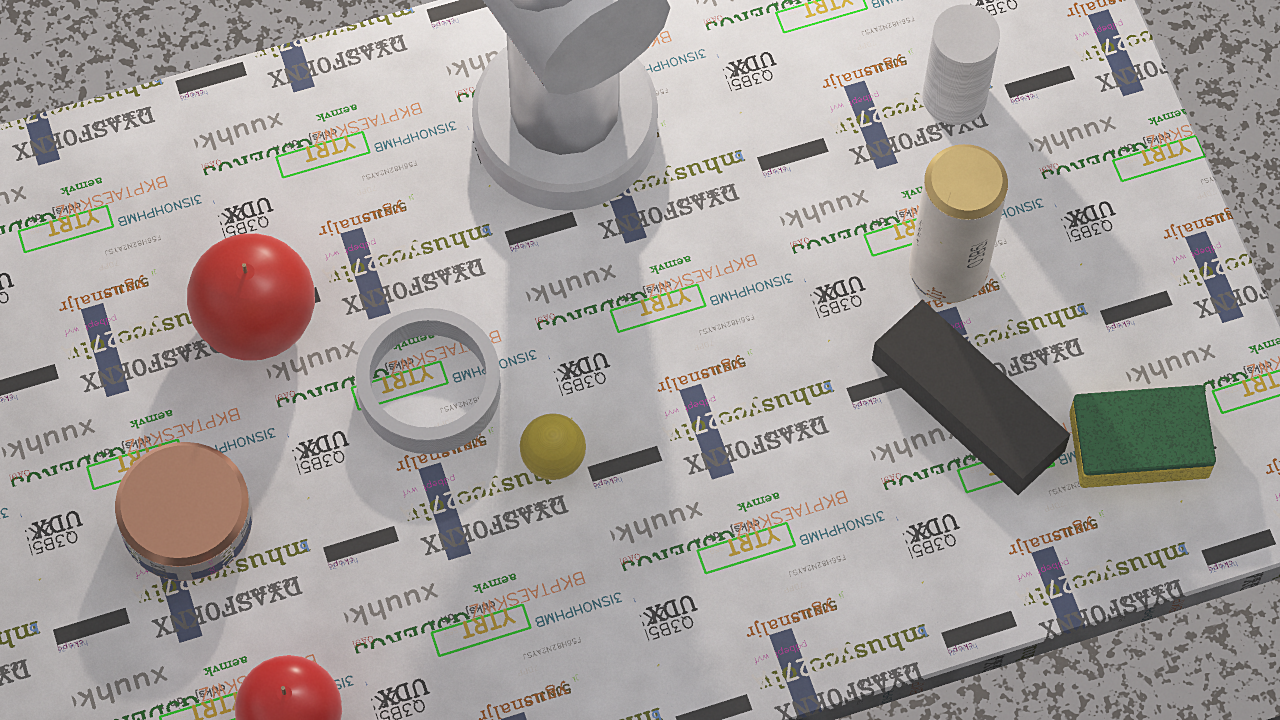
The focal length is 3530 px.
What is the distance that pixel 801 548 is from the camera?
89.51 inches

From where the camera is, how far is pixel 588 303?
2.342 meters

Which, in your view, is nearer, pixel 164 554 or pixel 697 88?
pixel 164 554

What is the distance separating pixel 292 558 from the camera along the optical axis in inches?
89.28

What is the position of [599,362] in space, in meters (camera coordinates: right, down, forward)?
(-0.027, 0.002, 2.325)

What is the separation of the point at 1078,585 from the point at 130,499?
1.994 feet

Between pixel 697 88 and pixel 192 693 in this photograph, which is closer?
pixel 192 693

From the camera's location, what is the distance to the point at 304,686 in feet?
7.121

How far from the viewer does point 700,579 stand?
2264mm

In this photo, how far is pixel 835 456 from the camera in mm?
2300

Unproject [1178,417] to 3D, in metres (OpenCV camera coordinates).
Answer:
(0.348, 0.037, 2.282)

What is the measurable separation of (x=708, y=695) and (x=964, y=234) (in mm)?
334

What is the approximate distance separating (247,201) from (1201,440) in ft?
2.138

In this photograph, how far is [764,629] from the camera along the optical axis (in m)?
2.251

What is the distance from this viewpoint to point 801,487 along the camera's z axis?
2.291 m

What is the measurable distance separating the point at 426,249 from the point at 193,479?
232 millimetres
